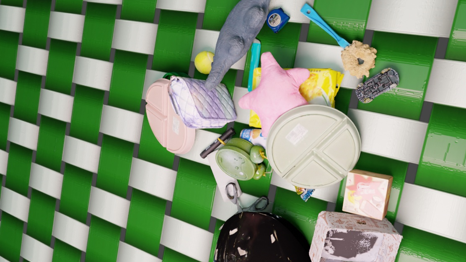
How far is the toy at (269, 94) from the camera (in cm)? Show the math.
Endpoints: (298, 68), (264, 136)
True size ≈ 18.4 cm
Size in the image = √((298 - 264)² + (136 - 68)²) = 76 px
Focal length ≈ 380 px
Distance from the camera = focal length × true size / size in the image = 380 × 18.4 / 76 = 92.0 cm
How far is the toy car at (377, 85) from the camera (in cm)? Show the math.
Endpoints: (357, 97), (398, 73)
True size ≈ 11.2 cm
Size in the image = √((398 - 357)² + (97 - 73)²) = 48 px
Distance from the camera = focal length × true size / size in the image = 380 × 11.2 / 48 = 88.7 cm
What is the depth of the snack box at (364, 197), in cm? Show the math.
Endpoints: (344, 189), (389, 197)
True size ≈ 10.7 cm
Size in the image = √((389 - 344)² + (197 - 189)²) = 46 px
Distance from the camera = focal length × true size / size in the image = 380 × 10.7 / 46 = 88.4 cm
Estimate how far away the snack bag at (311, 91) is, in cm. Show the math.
Endpoints: (251, 85), (340, 86)
True size ≈ 22.7 cm
Size in the image = √((340 - 251)² + (86 - 85)²) = 89 px
Distance from the camera = focal length × true size / size in the image = 380 × 22.7 / 89 = 96.9 cm
